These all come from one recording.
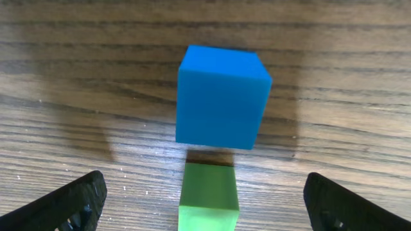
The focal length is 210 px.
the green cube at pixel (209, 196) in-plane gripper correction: right 2 mm / down 2 mm
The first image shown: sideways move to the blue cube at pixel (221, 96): right 5 mm
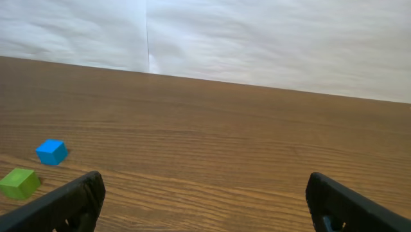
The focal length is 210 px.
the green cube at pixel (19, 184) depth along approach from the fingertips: 108 mm
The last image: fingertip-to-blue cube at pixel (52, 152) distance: 305 mm
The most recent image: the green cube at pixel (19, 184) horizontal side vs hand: left
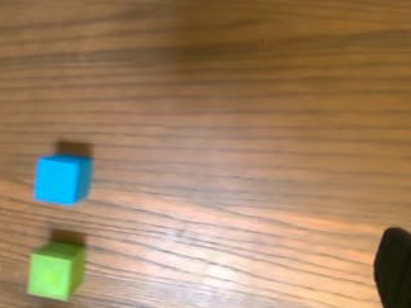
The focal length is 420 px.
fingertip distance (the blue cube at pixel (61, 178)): 172 mm
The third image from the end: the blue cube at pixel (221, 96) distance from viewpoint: 64 mm
